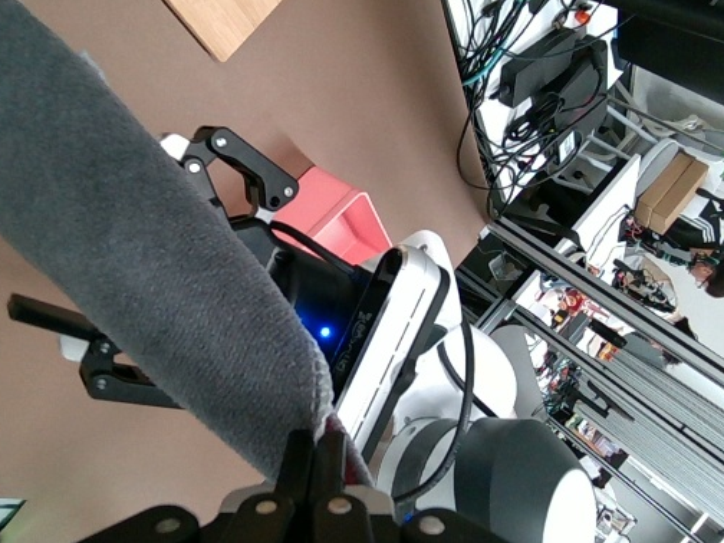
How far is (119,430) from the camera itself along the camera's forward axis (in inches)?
33.42

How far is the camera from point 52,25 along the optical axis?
0.470 m

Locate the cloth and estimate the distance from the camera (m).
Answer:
[89, 190], 0.165 m

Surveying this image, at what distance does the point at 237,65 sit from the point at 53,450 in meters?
0.586

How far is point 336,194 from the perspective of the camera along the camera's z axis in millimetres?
773

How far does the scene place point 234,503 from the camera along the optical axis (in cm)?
12.8

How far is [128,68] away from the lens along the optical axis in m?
0.538

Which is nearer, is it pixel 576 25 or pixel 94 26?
pixel 94 26

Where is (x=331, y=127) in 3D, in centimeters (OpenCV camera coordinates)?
(-4.4, -20.7, 79.0)

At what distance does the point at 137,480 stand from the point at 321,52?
77.1 cm

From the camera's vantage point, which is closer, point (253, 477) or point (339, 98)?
point (339, 98)

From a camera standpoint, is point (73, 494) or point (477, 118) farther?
point (477, 118)

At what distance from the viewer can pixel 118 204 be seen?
0.166 meters

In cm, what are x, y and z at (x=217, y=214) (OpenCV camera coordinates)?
(-4.7, -1.9, 18.1)

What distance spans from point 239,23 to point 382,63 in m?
0.263

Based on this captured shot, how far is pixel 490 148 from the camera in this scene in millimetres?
1156

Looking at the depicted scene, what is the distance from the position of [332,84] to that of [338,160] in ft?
0.427

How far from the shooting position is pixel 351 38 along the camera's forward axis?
718 millimetres
